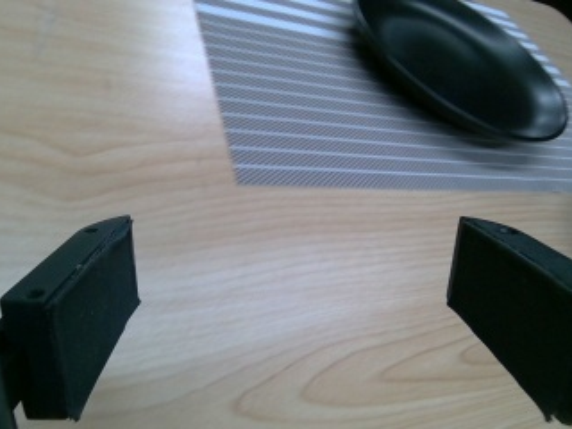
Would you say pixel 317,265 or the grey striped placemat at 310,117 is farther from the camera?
grey striped placemat at 310,117
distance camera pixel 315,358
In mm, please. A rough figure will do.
166
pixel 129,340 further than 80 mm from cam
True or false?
True
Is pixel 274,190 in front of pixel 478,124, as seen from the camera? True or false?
True
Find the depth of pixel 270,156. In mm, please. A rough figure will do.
218
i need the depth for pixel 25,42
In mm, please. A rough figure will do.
192
